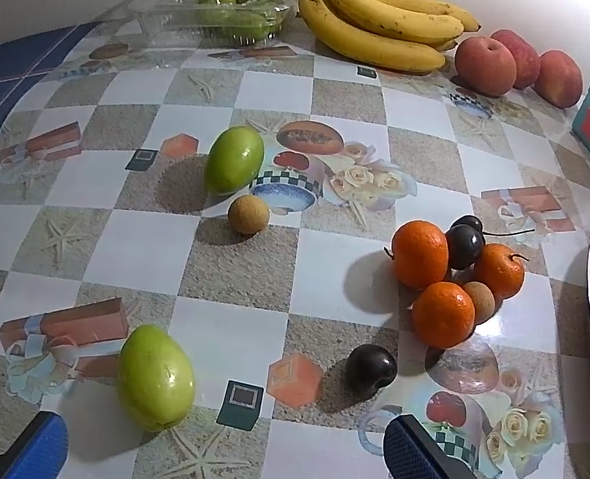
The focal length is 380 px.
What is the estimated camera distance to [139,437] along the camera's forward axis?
166 millimetres

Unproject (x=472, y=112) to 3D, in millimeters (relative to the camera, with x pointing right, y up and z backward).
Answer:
(187, 136, -351)

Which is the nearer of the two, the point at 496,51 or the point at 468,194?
the point at 468,194

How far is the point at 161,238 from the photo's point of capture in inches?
9.35

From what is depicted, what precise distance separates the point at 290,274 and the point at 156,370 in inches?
3.99

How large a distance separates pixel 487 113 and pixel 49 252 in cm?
42.5

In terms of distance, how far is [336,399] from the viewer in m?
0.187

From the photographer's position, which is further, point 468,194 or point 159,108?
point 159,108

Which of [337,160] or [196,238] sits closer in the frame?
[196,238]

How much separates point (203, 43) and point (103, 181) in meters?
0.236

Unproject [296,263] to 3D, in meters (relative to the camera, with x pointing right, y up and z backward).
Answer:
(0.001, -0.014, -0.235)

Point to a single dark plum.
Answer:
[370,370]

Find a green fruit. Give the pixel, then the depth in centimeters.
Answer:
[156,377], 15.4 centimeters

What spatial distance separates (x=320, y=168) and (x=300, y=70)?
0.139 meters

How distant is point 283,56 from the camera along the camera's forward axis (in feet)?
1.241

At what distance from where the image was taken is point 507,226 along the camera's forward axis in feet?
0.887

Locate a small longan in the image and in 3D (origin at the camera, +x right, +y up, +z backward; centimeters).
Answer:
(249, 214), at (-2.7, 1.5, -22.9)

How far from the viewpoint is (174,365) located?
16.2 centimetres

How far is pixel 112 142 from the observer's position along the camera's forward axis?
0.291m

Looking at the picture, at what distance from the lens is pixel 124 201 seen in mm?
255
